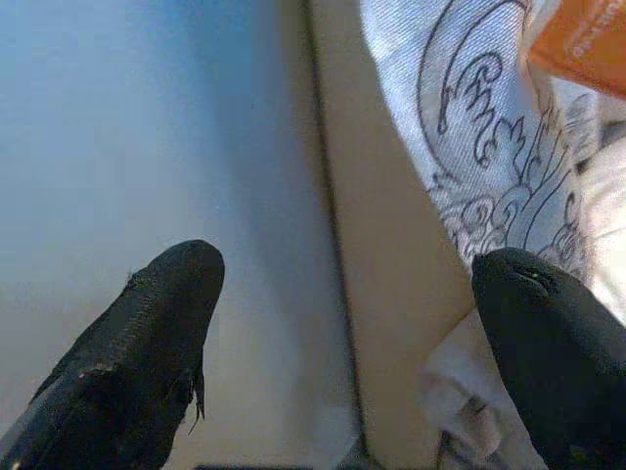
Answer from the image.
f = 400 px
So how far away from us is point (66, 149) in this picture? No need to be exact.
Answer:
Roughly 20 centimetres.
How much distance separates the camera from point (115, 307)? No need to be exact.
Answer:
Its depth is about 7 centimetres.
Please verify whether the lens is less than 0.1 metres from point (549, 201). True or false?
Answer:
false
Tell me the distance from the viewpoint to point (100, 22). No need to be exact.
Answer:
It's 19 centimetres away.
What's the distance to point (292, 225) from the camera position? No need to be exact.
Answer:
Its depth is about 35 centimetres.
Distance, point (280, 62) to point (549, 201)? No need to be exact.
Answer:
~19 centimetres
